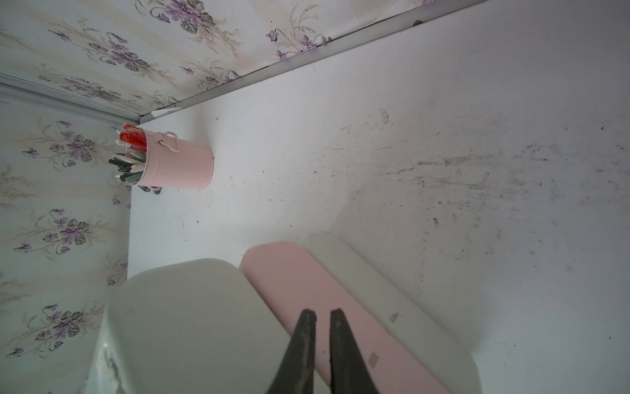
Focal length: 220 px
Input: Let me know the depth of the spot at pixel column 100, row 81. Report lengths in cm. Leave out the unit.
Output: 49
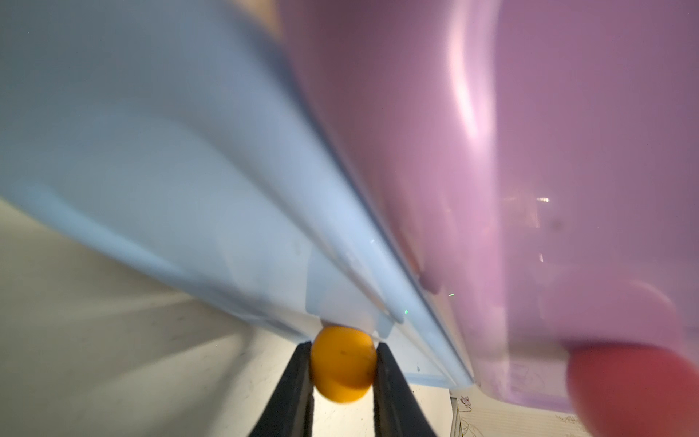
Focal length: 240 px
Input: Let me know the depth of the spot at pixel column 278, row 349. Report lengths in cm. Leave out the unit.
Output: 11
